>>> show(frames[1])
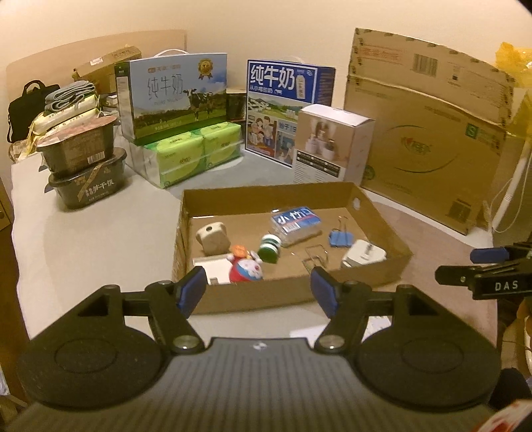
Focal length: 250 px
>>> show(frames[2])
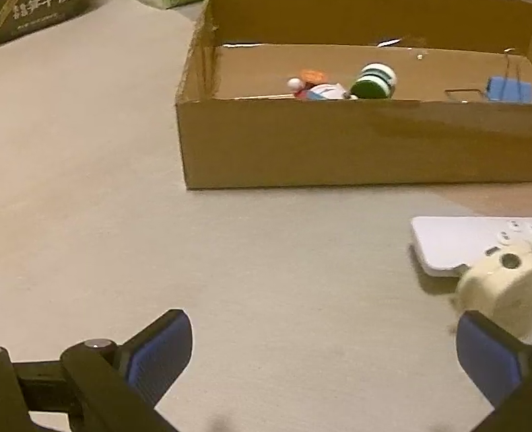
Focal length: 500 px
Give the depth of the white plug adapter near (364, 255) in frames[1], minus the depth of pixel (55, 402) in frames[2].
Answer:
10.3 inches
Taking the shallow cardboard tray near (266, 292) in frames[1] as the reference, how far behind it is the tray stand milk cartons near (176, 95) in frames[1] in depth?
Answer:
9.0 inches
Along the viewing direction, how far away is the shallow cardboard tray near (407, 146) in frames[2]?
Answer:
11.3 inches
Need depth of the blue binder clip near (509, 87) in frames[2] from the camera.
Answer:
14.9 inches
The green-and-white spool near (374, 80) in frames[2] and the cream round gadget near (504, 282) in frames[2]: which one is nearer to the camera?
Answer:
the cream round gadget
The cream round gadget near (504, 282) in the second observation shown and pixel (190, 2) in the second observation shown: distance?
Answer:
19.5 inches
